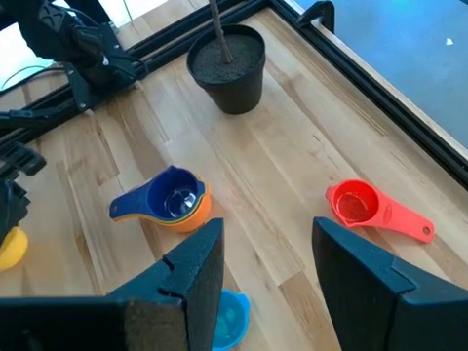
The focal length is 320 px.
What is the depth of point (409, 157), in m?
0.444
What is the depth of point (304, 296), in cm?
39.2
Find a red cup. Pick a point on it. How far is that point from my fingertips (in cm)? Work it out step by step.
Where the fingertips would meet: pixel (272, 230), depth ≈ 10.9 cm
Red cup: pixel (365, 208), depth ≈ 41.3 cm
Forward = object depth - fingertip depth = 41.3 - 10.9 = 30.4 cm
Right of the fingertips ≈ 15.0 cm
Down from the fingertips ≈ 2.3 cm
Straight-line distance = √(forward² + right² + down²) = √(30.4² + 15.0² + 2.3²) = 34.0 cm
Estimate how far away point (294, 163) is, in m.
0.476
